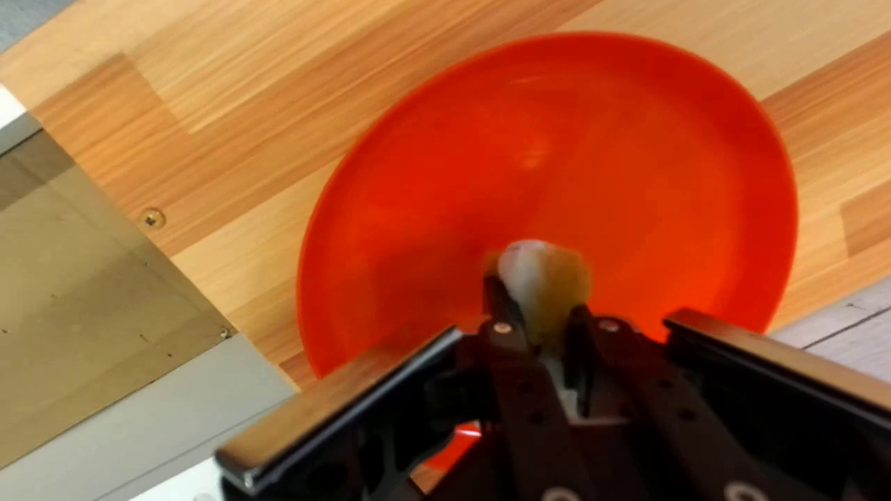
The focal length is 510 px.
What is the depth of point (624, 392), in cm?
10.0
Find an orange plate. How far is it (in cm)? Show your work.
Location: (660, 139)
Opposite edges: (311, 217), (791, 169)
Span in the image = sqrt((791 - 311)^2 + (217 - 169)^2) = 482 px
Physical span ≈ 15.9 cm
Distance = focal length * physical span / span in the image = 510 * 15.9 / 482 = 16.8 cm
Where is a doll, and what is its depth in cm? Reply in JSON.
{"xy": [542, 281], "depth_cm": 15.2}
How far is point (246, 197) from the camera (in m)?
0.175
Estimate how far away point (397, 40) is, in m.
0.158
